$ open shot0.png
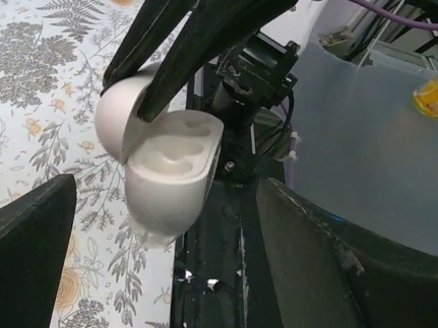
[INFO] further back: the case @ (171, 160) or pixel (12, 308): The case @ (171, 160)
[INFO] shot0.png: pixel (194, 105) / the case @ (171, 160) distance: 0.44 metres
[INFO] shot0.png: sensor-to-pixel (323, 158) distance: 0.59 metres
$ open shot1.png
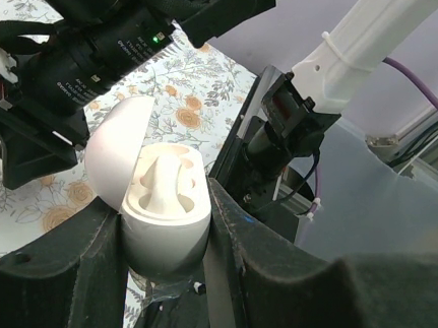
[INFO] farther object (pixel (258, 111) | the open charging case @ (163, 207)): Pixel (258, 111)
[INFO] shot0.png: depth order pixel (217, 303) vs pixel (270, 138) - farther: Pixel (270, 138)
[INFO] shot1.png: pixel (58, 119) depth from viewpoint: 0.29 metres
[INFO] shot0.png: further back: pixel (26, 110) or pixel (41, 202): Pixel (26, 110)
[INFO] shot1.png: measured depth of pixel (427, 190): 0.81 metres
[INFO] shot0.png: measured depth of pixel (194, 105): 0.55 metres
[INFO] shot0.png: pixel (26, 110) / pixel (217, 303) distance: 0.30 metres
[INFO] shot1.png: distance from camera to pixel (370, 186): 0.72 metres
